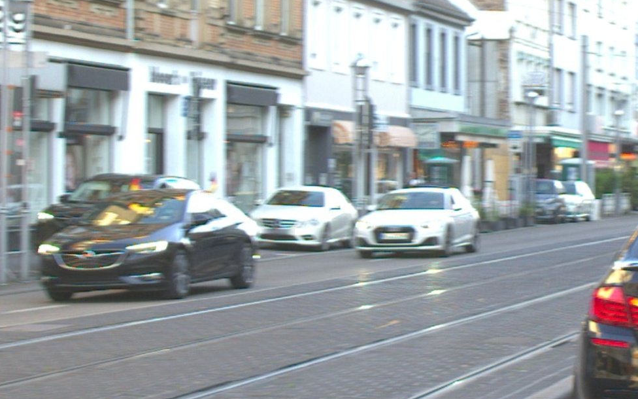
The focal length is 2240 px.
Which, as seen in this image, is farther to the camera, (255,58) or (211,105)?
(255,58)

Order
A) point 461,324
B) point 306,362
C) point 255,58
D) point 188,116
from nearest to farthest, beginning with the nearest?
point 306,362 < point 461,324 < point 188,116 < point 255,58

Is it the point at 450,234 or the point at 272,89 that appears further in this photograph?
the point at 272,89

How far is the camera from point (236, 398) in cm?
1528

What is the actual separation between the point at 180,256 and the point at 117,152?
788 inches

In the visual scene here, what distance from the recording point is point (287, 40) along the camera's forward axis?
193 ft

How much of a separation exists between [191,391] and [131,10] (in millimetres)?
32856

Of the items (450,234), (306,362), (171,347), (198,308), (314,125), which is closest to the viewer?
(306,362)

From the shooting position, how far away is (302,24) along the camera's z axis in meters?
61.0

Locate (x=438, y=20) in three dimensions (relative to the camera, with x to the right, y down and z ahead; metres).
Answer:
(4.05, -5.97, 75.34)

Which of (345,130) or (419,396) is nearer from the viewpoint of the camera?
(419,396)

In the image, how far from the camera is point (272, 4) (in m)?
57.5

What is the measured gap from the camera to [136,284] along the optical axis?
28888mm

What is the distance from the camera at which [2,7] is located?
41340 mm

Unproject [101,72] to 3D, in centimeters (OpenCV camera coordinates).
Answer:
(-444, -257, 4582)

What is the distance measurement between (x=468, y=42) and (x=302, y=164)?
19720 millimetres

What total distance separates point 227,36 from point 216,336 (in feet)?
108

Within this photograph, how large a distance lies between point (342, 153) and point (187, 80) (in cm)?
1446

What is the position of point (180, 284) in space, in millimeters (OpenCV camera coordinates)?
(-1810, 1090, 29140)

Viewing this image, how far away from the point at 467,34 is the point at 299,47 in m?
20.9

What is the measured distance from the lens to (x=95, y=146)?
47501 mm

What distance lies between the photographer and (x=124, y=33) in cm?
4734

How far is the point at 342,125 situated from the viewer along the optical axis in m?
64.6
